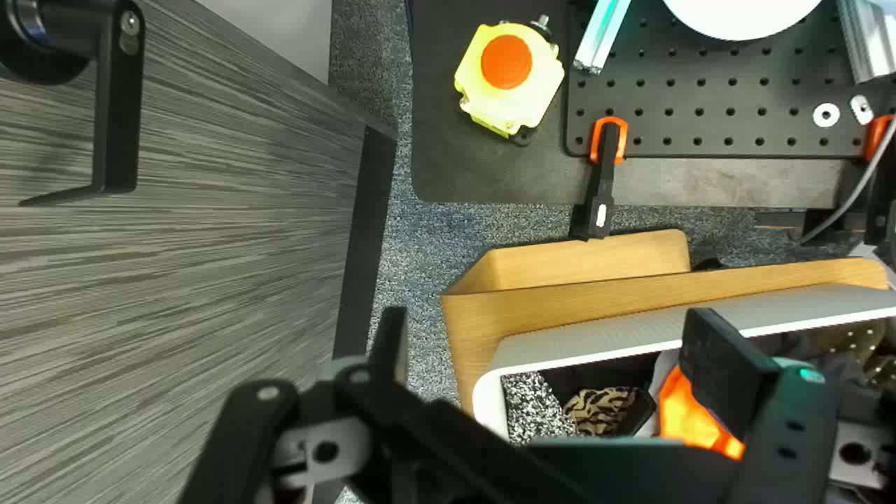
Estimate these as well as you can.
The red button has a depth from the camera of forty-five centimetres.
The red button is approximately five centimetres in width.
